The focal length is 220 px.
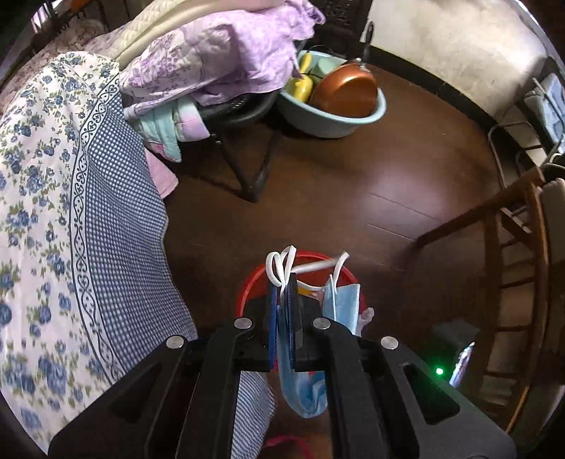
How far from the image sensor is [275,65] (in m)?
0.219

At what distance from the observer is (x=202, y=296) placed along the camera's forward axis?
488 millimetres

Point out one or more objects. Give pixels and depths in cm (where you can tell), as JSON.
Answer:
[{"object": "blue floral bedspread", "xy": [53, 176]}, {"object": "pale blue pleated surgical mask", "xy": [300, 385], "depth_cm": 9.1}, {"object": "dark brown wooden floor", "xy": [388, 184], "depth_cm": 63.2}]

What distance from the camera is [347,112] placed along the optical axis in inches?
22.15

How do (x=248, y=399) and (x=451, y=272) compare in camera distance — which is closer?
(x=248, y=399)

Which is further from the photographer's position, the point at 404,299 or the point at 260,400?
the point at 404,299

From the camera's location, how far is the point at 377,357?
0.203ft

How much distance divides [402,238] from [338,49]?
32.67 inches

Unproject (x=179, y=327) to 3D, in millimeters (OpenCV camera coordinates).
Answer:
(-152, 149, 270)

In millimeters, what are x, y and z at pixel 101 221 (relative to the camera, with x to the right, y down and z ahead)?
(-215, -5, 192)

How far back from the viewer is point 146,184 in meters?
0.311

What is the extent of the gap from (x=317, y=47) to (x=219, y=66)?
0.745m

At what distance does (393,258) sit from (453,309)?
308mm

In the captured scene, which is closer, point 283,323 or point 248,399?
point 283,323

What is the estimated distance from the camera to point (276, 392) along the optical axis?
419 mm

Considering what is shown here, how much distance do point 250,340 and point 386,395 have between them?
53mm

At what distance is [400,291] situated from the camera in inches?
20.55

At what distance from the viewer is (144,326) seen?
0.196 metres
